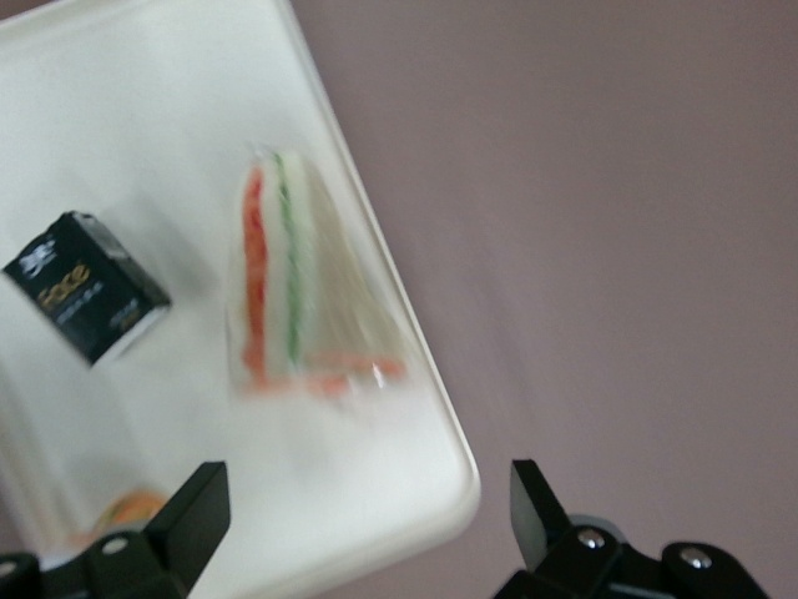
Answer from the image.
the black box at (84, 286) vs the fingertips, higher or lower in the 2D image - Higher.
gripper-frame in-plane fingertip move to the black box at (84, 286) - 0.168 m left, 0.046 m up.
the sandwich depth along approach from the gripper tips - 0.092 m.
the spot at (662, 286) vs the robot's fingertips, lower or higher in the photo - Higher.
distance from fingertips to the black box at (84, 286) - 0.209 m.
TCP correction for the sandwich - 0.043 m left, 0.047 m up.
